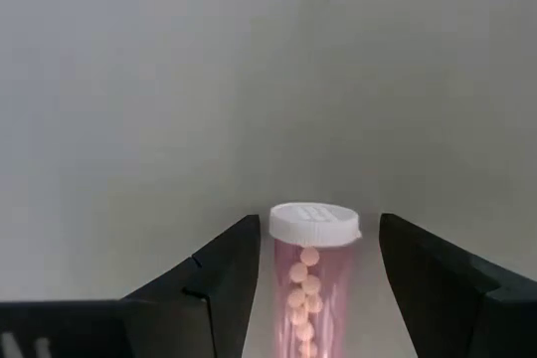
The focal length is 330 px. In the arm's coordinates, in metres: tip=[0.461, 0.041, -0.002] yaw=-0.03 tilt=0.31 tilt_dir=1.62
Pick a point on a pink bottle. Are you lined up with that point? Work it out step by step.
Pink bottle: pixel (314, 232)
Where the gripper would land: (326, 233)
Offset right in the picture ≈ -0.004 m
Offset up in the picture ≈ 0.005 m
Picture right, in the arm's axes = (cos(yaw), sin(yaw)) = (cos(-0.03), sin(-0.03)) = (1.000, -0.030)
Picture up, in the arm's axes = (-sin(yaw), cos(yaw)) = (0.030, 1.000)
Move = offset right × picture right + offset up × picture up = -0.004 × (1.000, -0.030) + 0.005 × (0.030, 1.000) = (-0.004, 0.005) m
Target = tip + move = (0.461, 0.041) + (-0.004, 0.005) = (0.457, 0.046) m
Length of the move = √((-0.004)² + 0.005²) = 0.006 m
Lined up (within 0.02 m)? 0.006 < 0.02, so yes
